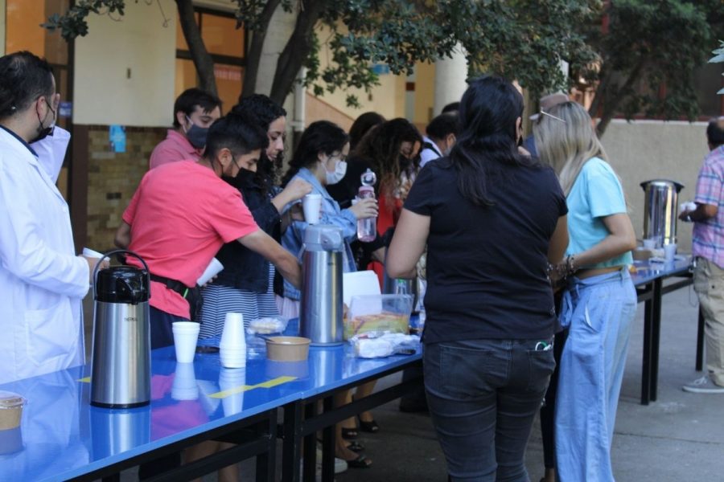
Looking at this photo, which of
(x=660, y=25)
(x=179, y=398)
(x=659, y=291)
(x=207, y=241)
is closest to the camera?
(x=179, y=398)

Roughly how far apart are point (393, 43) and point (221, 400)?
4090mm

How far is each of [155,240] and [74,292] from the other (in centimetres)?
57

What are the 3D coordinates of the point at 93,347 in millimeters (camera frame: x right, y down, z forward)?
(-798, 317, 3086)

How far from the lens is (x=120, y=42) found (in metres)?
10.6

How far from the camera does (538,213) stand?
3504 millimetres

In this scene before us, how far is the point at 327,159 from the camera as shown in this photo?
530 cm

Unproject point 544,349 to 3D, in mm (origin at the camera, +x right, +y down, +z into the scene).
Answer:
(623, 373, 3547)

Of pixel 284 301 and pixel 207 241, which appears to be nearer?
pixel 207 241

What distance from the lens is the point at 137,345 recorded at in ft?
10.1

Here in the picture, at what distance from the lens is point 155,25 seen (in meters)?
11.0

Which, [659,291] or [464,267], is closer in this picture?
[464,267]

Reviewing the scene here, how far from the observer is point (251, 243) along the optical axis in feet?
13.5

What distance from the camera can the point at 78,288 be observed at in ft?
11.8

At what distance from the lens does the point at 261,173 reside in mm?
4793

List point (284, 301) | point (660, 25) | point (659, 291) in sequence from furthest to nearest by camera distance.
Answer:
point (660, 25) > point (659, 291) > point (284, 301)

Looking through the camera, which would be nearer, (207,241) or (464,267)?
(464,267)

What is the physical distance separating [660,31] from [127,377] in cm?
1084

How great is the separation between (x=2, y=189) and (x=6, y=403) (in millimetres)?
900

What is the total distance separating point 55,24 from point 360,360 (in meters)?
3.82

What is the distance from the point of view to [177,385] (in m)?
3.43

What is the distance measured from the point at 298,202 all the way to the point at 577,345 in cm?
148

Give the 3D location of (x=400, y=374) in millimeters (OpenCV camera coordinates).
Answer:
(296, 1039, 8047)
